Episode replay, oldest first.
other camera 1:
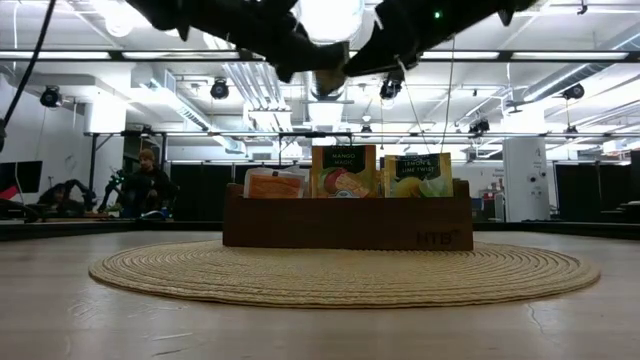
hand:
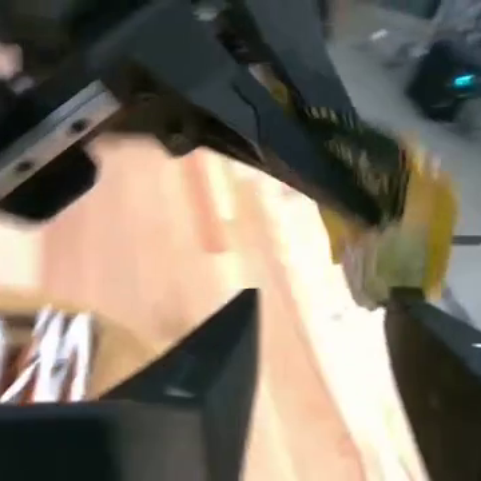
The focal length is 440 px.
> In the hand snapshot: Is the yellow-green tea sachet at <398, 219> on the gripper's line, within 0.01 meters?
no
